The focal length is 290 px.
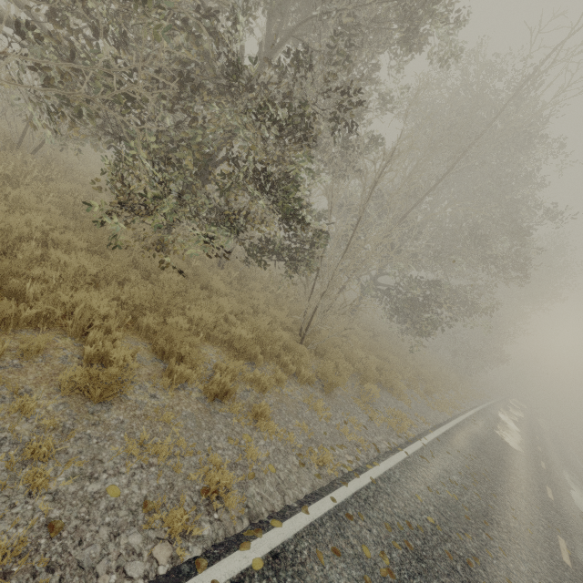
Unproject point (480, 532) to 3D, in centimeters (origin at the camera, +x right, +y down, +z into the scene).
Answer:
(380, 484, 586)

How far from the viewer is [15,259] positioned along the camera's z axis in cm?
495

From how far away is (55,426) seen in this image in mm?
3164

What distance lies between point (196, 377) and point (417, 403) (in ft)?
34.5

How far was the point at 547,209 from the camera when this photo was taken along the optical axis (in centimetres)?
1501

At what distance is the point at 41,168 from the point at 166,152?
4.85 meters

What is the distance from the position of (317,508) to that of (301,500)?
0.81ft

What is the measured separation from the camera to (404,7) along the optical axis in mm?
6668

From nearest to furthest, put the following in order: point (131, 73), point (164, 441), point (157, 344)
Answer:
point (164, 441)
point (157, 344)
point (131, 73)

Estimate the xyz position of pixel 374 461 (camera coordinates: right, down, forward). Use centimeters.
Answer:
(177, 360, 618)

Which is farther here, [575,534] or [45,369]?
[575,534]

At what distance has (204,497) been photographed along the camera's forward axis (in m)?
3.28

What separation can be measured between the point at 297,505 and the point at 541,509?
9.91m

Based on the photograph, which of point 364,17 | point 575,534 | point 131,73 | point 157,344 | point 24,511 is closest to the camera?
point 24,511

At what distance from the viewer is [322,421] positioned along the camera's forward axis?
21.4 ft

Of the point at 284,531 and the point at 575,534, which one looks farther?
the point at 575,534

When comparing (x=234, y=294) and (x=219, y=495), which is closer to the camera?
(x=219, y=495)

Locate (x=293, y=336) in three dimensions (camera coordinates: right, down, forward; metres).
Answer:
(0.08, 1.57, 10.12)

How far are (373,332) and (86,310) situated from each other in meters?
17.0

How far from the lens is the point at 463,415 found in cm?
1462

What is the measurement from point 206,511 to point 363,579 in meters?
2.06

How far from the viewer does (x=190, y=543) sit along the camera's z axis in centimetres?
293

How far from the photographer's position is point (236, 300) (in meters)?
9.73
